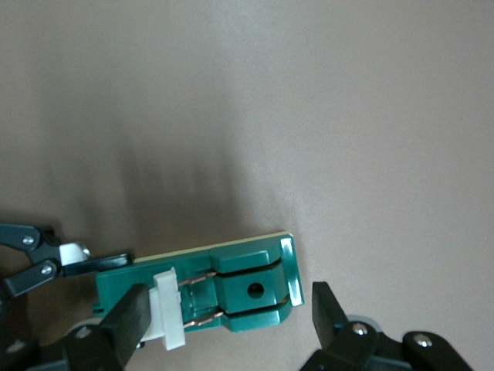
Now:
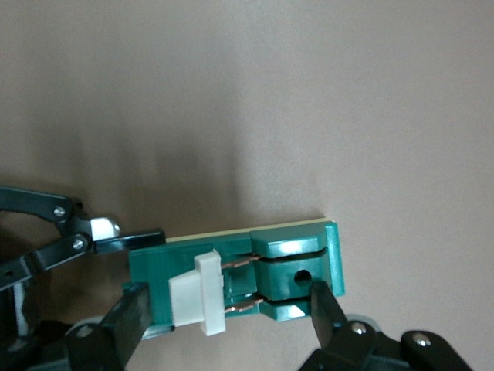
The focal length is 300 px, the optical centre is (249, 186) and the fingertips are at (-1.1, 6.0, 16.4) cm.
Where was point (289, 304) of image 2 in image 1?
[244, 316]
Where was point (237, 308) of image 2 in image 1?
[196, 322]
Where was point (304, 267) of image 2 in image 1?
[256, 280]
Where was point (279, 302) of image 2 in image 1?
[235, 314]
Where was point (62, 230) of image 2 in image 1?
[32, 258]
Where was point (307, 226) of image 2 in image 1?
[263, 240]
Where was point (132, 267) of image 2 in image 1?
[99, 289]
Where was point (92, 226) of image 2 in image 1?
[61, 252]
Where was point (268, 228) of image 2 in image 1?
[227, 244]
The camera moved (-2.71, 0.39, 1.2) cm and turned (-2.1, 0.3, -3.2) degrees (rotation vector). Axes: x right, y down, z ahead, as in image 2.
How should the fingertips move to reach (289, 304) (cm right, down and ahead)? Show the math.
Match in image 1: (244, 316)
Lens distortion: small
Corrected for the turn = (244, 316) rotated by (2.1, -0.3, 3.2) degrees = (236, 303)
Parallax in x = 236 − 289 = -53 px
Pixels from centre = 236 − 249 = -13 px
Depth = (focal length × move right − pixels from centre × move ahead) ÷ parallax = (300 × (-2.71) − (-13) × 1.2) ÷ (-53) = (-813 − (-15.6)) ÷ (-53) = -797.4 ÷ (-53) = 15.0 cm
Right of the camera = (x − centre x) × depth ÷ focal length = (289 − 249) × 15.0 ÷ 300 = 2.0 cm
Down from the camera = (y − centre y) × depth ÷ focal length = (304 − 186) × 15.0 ÷ 300 = 5.9 cm
From the fingertips = (right, down, depth) − fingertips = (2.0, 5.9, 15.0) − (-1.1, 6.0, 16.4) = (3.1, -0.1, -1.4) cm
If I closed now, would that point be between the fingertips? maybe
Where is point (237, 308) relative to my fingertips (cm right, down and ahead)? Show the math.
Match in image 1: (196, 322)
Lens distortion: small
Corrected for the turn = (196, 322) rotated by (2.1, -0.3, 3.2) degrees = (188, 306)
Parallax in x = 188 − 237 = -49 px
Pixels from centre = 188 − 249 = -61 px
Depth = (focal length × move right − pixels from centre × move ahead) ÷ parallax = (300 × (-2.71) − (-61) × 1.2) ÷ (-49) = (-813 − (-73.2)) ÷ (-49) = -739.8 ÷ (-49) = 15.1 cm
Right of the camera = (x − centre x) × depth ÷ focal length = (237 − 249) × 15.1 ÷ 300 = -0.6 cm
Down from the camera = (y − centre y) × depth ÷ focal length = (308 − 186) × 15.1 ÷ 300 = 6.1 cm
From the fingertips = (right, down, depth) − fingertips = (-0.6, 6.1, 15.1) − (-1.1, 6.0, 16.4) = (0.5, 0.1, -1.3) cm
If I closed now, would that point be between the fingertips? yes
